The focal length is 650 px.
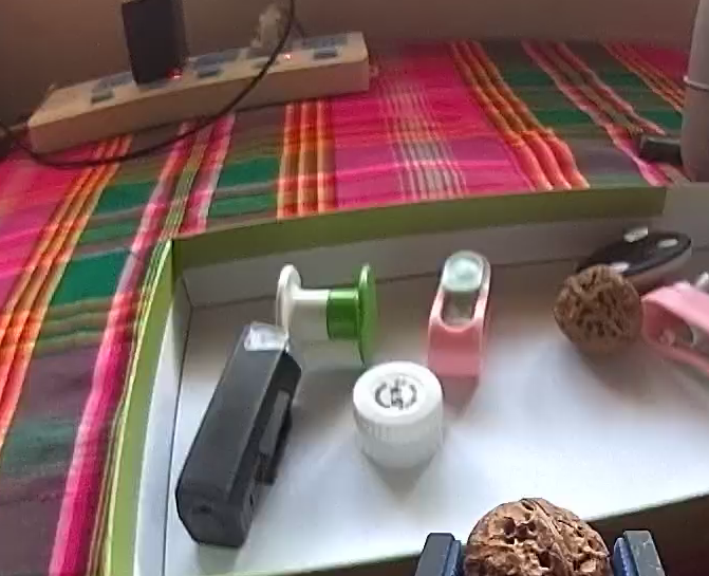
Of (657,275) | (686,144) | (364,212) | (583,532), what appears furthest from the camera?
(686,144)

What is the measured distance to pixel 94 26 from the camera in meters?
0.513

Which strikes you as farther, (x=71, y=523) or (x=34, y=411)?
(x=34, y=411)

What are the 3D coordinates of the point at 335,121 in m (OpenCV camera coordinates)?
(-0.016, -0.105, 0.404)

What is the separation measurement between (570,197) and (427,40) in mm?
351

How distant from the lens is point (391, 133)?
1.271 ft

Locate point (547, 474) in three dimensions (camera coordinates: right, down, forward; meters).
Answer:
(0.057, 0.055, 0.182)

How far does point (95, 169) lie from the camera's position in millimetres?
403

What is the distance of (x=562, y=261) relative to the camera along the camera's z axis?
263 mm

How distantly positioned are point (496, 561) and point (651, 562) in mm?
26

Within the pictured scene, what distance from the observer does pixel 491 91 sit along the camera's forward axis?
439 millimetres

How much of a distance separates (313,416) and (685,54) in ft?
1.667

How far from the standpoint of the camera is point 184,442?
20.8 centimetres

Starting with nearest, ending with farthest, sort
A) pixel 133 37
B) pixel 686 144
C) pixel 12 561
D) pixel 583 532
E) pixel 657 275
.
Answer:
pixel 583 532, pixel 12 561, pixel 657 275, pixel 686 144, pixel 133 37

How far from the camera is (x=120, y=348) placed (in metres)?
0.255

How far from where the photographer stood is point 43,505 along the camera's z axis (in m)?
0.198

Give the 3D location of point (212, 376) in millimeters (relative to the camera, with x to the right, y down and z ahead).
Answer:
(-52, 30, 232)

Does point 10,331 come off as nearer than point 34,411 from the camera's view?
No

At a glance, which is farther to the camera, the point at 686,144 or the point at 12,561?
the point at 686,144

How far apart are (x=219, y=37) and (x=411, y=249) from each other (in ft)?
1.221

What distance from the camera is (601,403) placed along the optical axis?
0.201 m

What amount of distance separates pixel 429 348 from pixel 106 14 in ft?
1.541

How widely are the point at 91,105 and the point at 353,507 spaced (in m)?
0.376
